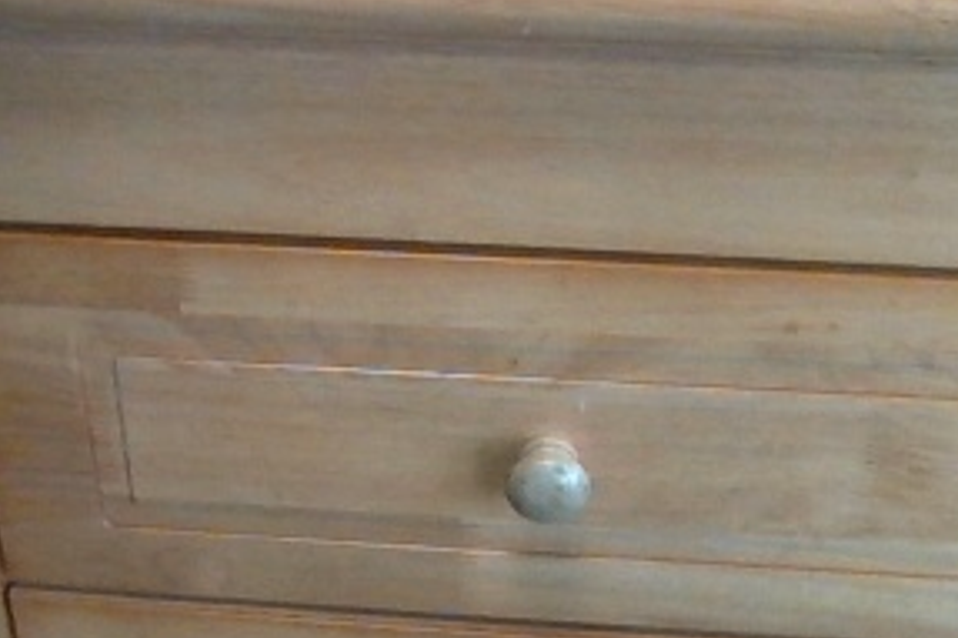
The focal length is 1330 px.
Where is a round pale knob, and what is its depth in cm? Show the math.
Location: (552, 489)
Opposite edges: (547, 439), (547, 522)
Size in the image = 522 - 439 = 83 px
Physical size: about 2.5 cm
Depth = focal length * physical size / size in the image = 1330 * 2.5 / 83 = 40.1 cm
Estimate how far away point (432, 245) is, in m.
0.38
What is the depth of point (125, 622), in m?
0.47
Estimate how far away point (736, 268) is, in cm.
36.9
